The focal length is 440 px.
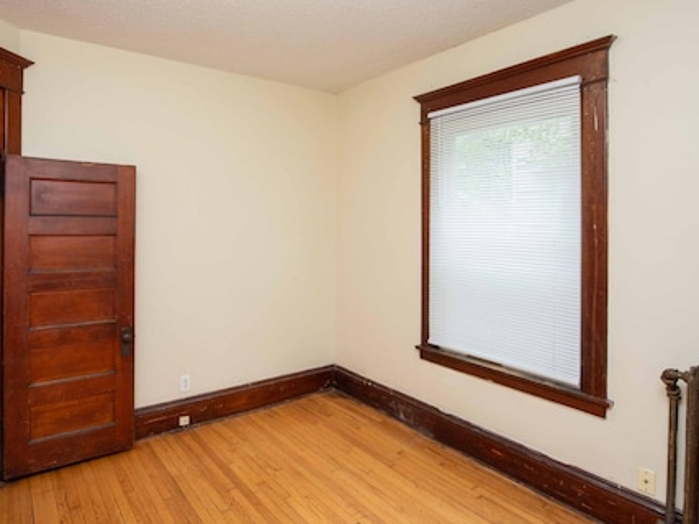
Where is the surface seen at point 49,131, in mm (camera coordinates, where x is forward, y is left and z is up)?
(2616, 2013, 869)

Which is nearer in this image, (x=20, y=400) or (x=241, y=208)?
(x=20, y=400)

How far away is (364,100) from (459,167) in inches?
48.2

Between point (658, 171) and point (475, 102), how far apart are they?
113 cm

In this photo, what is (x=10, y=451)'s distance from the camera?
2474 millimetres

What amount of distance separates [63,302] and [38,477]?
3.56ft

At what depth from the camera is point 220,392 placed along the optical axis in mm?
3552

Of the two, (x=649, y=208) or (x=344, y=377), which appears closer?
(x=649, y=208)

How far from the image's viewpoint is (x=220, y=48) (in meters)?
2.92

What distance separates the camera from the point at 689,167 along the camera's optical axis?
7.49 ft

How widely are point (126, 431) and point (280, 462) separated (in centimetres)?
109

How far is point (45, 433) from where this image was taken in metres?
2.61

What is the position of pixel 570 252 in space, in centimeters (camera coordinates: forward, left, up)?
(270, -123, 6)

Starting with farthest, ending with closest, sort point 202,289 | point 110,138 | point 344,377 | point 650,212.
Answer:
point 344,377
point 202,289
point 110,138
point 650,212

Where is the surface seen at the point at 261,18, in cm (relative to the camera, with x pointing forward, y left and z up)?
(251, 55, 149)

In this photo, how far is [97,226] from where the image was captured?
8.91 ft

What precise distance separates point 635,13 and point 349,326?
3.00 metres

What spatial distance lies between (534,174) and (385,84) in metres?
1.53

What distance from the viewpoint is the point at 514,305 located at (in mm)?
2979

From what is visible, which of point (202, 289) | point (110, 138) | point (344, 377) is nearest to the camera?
point (110, 138)

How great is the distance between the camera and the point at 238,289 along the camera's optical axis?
3.65 meters

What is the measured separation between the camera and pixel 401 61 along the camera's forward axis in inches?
133
